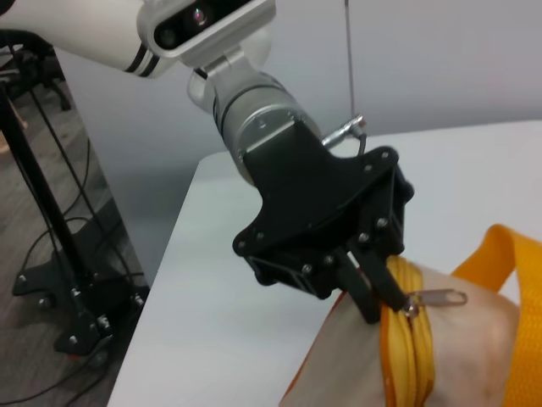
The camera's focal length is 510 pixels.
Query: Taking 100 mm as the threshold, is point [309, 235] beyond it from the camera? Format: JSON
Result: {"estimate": true}
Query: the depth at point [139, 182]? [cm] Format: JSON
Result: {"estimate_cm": 83.4}
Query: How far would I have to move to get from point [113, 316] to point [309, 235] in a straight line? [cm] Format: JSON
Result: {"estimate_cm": 127.1}
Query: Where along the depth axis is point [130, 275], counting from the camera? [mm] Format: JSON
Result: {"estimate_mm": 1532}
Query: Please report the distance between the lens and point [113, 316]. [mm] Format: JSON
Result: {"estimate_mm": 1395}
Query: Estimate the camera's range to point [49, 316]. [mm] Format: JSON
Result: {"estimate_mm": 1538}
